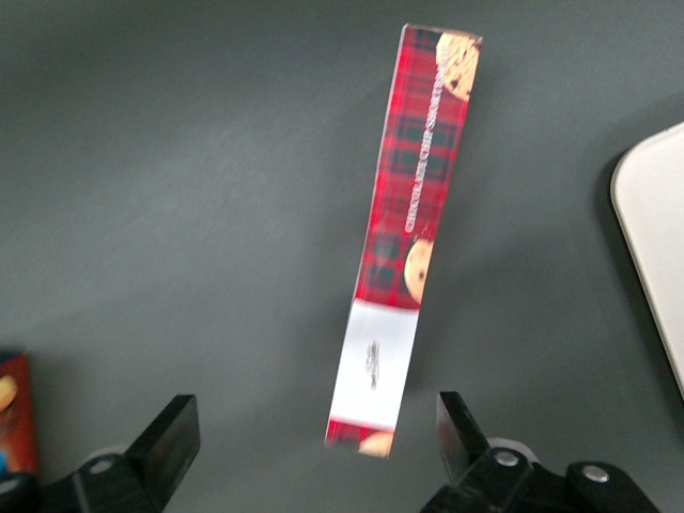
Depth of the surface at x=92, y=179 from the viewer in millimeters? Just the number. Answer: 306
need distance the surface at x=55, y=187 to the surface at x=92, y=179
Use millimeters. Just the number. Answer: 30
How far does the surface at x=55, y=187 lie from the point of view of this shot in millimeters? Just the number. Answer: 308
